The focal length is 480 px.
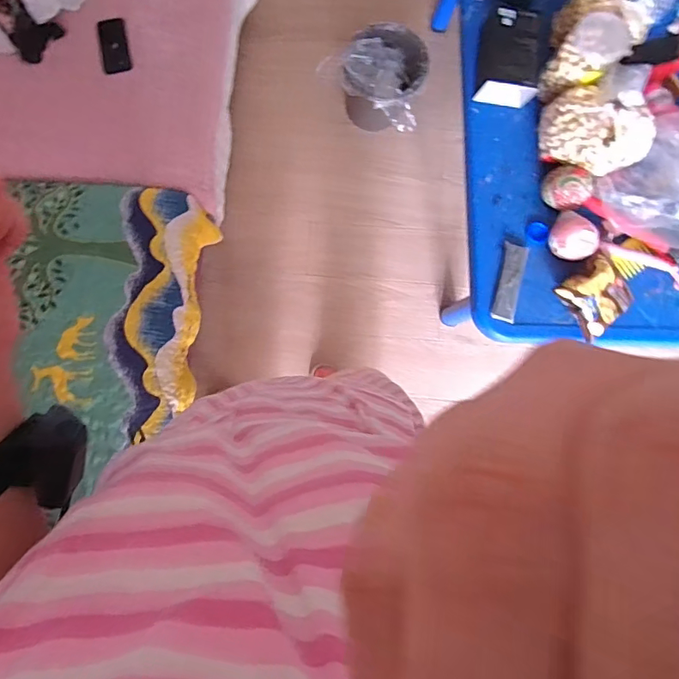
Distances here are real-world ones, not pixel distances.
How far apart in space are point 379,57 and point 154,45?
0.591m

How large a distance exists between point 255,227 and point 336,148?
372 mm

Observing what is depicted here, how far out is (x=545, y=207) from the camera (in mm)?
986

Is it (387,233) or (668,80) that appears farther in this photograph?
(387,233)

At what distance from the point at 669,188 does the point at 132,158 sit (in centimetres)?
113.1

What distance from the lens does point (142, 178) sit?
3.539 feet

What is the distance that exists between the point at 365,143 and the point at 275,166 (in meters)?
0.327

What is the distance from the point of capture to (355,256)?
1.428m

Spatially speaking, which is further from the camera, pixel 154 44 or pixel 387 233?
pixel 387 233

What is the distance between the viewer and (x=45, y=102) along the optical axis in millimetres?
992

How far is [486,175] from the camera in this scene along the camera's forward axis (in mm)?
997

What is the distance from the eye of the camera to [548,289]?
38.37 inches

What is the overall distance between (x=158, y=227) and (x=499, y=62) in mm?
805

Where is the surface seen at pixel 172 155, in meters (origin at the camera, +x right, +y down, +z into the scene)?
(-0.409, -0.451, 1.095)

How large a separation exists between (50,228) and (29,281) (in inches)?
4.89

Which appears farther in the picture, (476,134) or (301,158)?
(301,158)

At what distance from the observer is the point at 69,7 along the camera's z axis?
97.8 centimetres

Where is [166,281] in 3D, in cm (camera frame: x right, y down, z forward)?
(-38.6, -13.1, 103.0)

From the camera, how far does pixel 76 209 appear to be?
998mm

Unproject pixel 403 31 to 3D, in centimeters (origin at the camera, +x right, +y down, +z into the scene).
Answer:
(17.2, -83.5, 122.2)

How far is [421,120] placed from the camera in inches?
57.85
